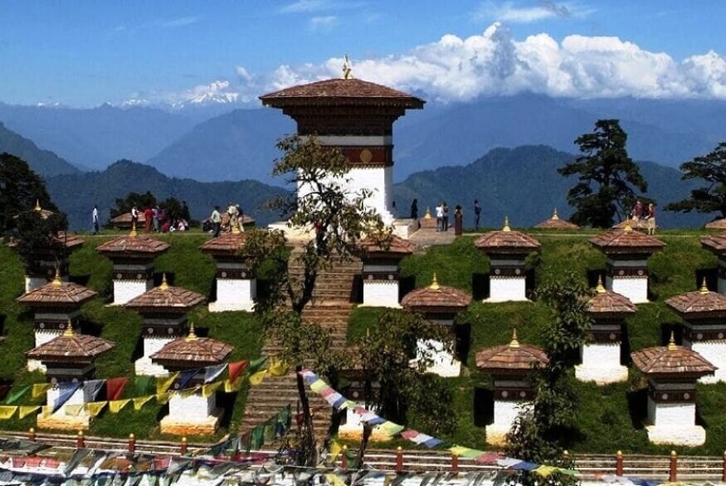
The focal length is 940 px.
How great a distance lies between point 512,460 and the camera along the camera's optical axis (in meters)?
15.5

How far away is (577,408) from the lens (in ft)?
76.1

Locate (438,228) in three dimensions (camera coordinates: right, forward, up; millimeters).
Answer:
(2909, 36375, 575)

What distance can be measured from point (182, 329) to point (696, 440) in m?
14.2

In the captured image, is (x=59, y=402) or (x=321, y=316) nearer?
(x=59, y=402)

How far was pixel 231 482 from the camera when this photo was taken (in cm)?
1695

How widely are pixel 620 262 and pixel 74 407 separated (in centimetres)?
1606

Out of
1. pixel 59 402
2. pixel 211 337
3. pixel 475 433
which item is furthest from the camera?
pixel 211 337

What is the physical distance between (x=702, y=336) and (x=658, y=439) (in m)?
3.85

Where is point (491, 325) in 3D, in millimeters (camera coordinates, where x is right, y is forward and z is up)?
(3738, 27438, -2387)

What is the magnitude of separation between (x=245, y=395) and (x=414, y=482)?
7.38 metres

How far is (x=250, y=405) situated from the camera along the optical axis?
24.6 metres

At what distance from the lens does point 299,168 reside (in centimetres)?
1927

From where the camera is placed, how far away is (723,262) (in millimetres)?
28219

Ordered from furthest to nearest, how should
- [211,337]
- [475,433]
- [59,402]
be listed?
1. [211,337]
2. [475,433]
3. [59,402]

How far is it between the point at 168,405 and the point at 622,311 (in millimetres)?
12244

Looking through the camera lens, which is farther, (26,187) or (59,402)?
(26,187)

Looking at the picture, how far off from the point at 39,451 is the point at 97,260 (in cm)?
1314

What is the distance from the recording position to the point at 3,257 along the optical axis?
107ft

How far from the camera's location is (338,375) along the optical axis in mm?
21250

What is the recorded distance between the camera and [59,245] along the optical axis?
29.8 metres

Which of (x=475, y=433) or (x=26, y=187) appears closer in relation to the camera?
(x=475, y=433)

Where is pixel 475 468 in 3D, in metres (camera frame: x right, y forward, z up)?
(2.49, 21.02, -5.01)
